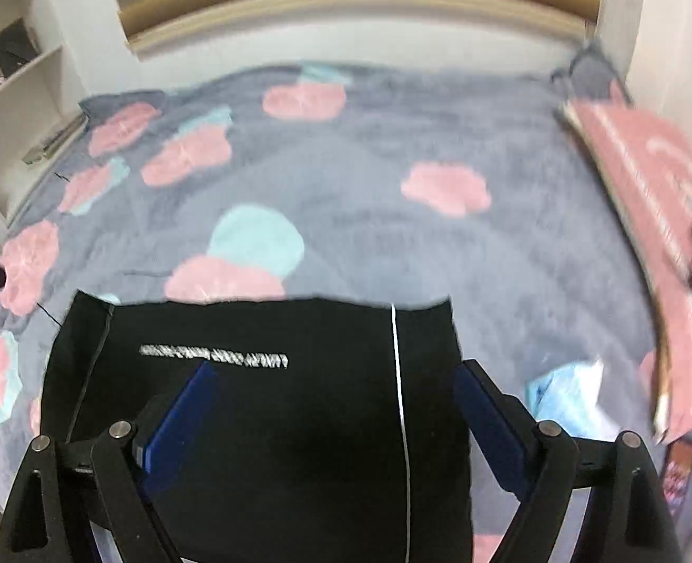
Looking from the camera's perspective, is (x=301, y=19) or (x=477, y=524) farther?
(x=301, y=19)

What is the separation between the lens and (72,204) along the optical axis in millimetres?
585

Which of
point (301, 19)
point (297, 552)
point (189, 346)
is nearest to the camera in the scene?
point (297, 552)

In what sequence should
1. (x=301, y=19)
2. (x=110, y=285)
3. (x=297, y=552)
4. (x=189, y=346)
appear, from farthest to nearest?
1. (x=301, y=19)
2. (x=110, y=285)
3. (x=189, y=346)
4. (x=297, y=552)

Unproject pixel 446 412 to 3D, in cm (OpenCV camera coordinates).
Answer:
(9.4, 12.2, 27.6)

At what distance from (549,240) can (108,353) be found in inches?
25.68

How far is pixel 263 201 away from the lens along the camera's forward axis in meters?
0.53

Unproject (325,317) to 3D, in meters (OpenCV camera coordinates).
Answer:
(-0.021, 0.037, 0.331)

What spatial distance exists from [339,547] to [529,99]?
913 mm

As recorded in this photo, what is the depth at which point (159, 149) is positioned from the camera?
2.139 ft

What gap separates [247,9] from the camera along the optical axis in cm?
57.3

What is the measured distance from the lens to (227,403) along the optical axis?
27.4 centimetres

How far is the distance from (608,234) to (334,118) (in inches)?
23.86

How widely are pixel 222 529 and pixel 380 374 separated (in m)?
0.21

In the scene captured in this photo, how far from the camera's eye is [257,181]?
554mm

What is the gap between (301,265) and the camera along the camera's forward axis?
45.5 cm

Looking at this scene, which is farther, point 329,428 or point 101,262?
point 101,262

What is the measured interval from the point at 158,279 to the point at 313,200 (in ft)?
0.93

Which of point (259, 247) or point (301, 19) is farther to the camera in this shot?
point (301, 19)

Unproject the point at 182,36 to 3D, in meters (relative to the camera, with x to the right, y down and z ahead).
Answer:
(-0.460, -0.697, 0.637)

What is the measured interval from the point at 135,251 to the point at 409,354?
485mm

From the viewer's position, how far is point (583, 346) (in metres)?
0.34

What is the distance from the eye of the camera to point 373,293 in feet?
1.39
